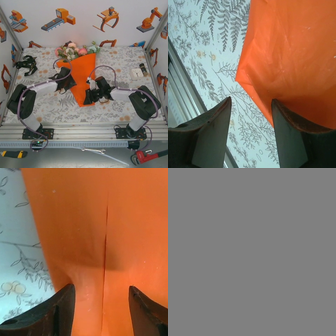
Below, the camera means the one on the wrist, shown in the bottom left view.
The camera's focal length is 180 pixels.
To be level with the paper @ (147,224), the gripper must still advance 6.3 cm.
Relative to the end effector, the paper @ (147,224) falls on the right.
